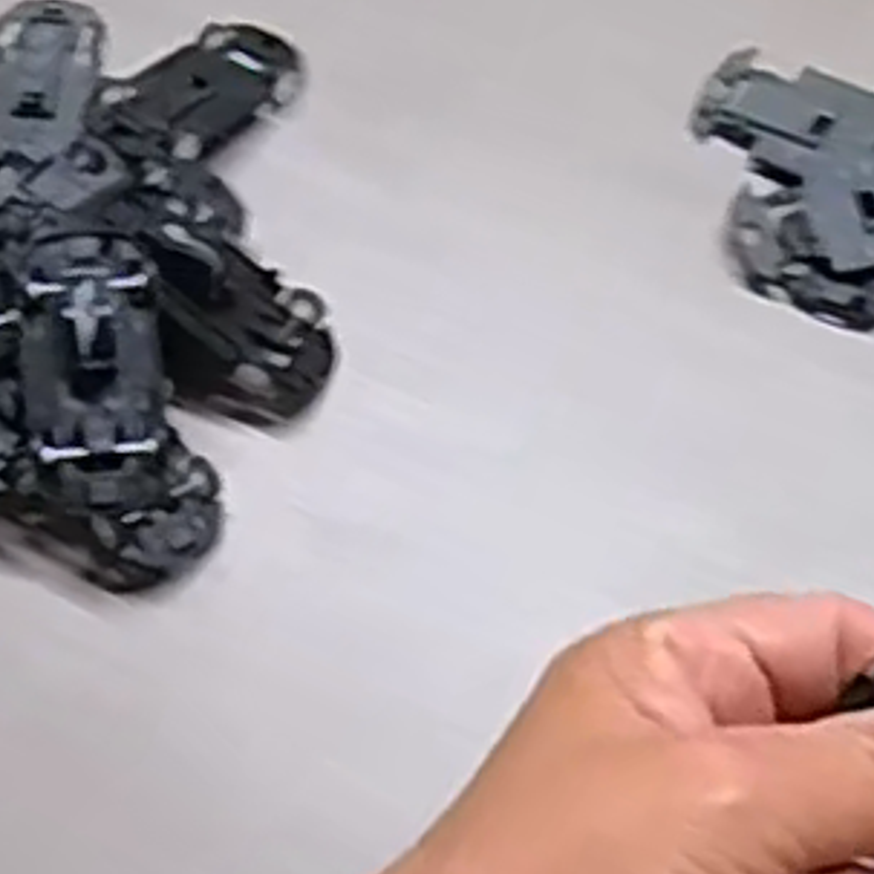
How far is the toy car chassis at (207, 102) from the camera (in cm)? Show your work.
Edge pixels: (119, 133), (281, 38)
Physical span ≈ 5.0 cm
Span in pixels = √((281 - 119)² + (133 - 38)²) = 188 px
Focal length ≈ 1640 px
Distance from the camera = focal length × physical span / span in pixels = 1640 × 5.0 / 188 = 43.6 cm
